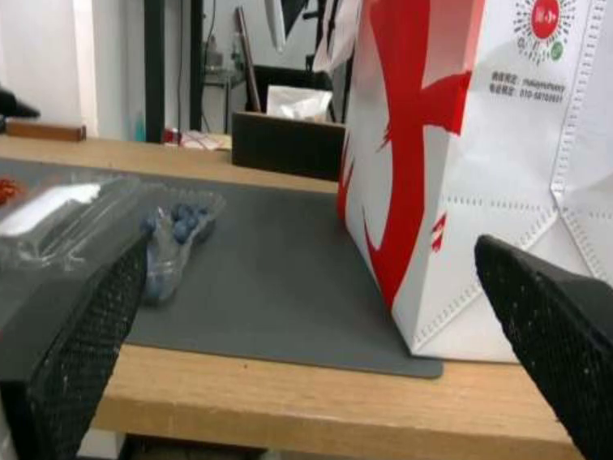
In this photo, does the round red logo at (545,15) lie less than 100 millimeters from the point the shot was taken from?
no

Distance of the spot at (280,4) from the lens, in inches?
50.7 inches

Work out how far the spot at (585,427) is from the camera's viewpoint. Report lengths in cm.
8.4 centimeters

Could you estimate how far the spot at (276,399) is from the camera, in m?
0.256 meters

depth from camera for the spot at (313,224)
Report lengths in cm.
53.7 centimeters

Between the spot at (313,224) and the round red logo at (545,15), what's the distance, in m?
0.326 meters

